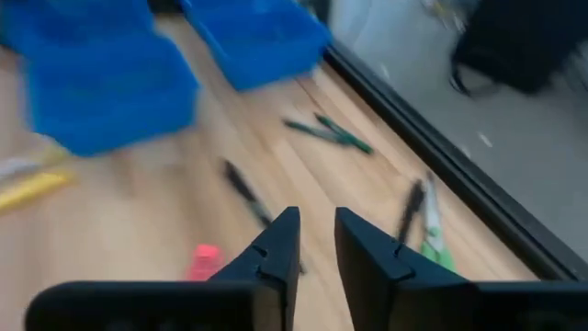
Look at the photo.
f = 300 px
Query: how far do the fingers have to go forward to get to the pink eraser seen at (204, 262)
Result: Roughly 4.5 in ahead of the tips.
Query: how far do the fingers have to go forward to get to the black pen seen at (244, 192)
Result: Roughly 7.1 in ahead of the tips.
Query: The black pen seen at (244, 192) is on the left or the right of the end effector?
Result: Easy: left.
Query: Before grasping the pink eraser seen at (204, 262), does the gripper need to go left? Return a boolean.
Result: true
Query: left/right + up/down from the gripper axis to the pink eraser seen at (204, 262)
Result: Go 3.4 in to the left and 4.3 in down.
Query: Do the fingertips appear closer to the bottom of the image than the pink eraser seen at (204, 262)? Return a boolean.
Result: False.
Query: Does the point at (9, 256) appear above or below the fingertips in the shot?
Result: In the shot, the point at (9, 256) is below the fingertips.
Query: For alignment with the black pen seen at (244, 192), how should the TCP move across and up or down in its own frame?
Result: To center the black pen seen at (244, 192) on the tool axis, the gripper moves 2.3 in to the left and 2.9 in down.
